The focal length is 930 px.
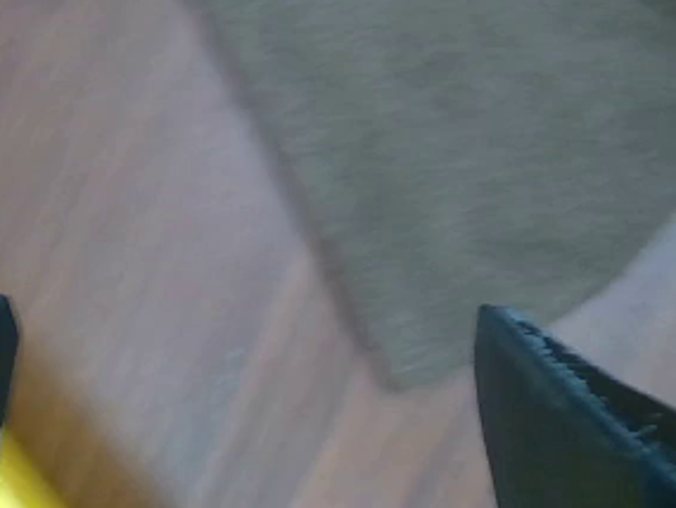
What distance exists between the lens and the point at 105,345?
350 millimetres

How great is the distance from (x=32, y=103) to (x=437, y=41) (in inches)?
6.30

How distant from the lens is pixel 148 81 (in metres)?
0.353

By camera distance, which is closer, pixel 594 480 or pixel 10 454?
pixel 594 480

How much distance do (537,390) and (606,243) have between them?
0.247 metres

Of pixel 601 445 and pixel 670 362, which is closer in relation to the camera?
pixel 601 445

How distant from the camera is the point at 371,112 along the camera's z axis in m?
0.352

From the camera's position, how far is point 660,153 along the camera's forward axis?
13.81 inches

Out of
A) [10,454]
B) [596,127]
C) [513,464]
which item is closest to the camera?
[513,464]

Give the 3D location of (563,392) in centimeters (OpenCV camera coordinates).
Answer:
(2.5, 1.6, 10.8)

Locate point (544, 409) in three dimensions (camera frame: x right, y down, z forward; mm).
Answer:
(24, 18, 111)

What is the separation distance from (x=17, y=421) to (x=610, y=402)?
290mm

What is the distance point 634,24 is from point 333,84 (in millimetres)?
118

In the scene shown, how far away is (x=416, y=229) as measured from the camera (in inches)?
13.78

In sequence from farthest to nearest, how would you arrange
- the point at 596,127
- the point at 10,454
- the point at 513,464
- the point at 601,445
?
the point at 596,127
the point at 10,454
the point at 513,464
the point at 601,445

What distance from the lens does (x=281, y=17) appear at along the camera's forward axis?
1.161 feet

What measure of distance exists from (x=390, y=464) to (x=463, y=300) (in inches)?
2.59

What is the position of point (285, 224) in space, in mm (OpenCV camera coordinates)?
(-20, -12, 351)

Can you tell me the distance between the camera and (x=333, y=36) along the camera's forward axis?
0.353m

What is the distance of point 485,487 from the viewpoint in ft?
1.138

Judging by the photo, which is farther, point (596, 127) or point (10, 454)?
point (596, 127)

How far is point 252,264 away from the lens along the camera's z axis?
35.0 cm

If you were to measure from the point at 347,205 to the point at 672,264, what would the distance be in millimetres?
122
